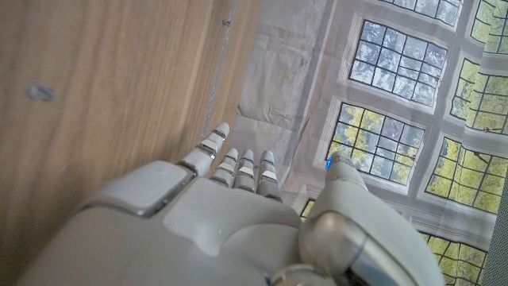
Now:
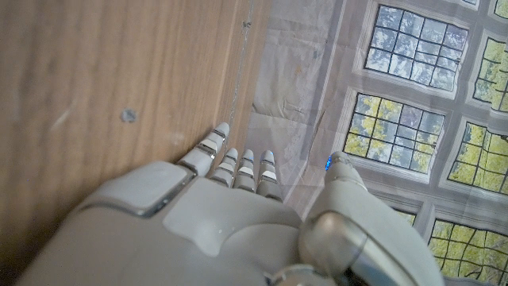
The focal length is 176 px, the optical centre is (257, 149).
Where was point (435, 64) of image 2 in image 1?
[417, 79]
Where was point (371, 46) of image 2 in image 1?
[355, 58]
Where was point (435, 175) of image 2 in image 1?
[413, 187]
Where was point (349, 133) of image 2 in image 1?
[333, 141]
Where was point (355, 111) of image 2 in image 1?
[339, 120]
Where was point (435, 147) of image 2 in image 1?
[414, 159]
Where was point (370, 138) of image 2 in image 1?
[352, 148]
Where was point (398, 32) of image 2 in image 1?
[382, 46]
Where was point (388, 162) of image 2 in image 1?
[369, 172]
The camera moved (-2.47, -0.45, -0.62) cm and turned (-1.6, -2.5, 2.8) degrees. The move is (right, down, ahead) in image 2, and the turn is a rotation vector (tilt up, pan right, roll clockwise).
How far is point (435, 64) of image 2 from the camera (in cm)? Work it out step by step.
In image 1: (417, 79)
Lens distortion: small, but non-square pixels can throw off triangulation
Depth by eye ≈ 50.1 cm
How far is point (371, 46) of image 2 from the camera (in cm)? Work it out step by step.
In image 1: (355, 58)
Lens distortion: small, but non-square pixels can throw off triangulation
Depth by eye ≈ 49.8 cm
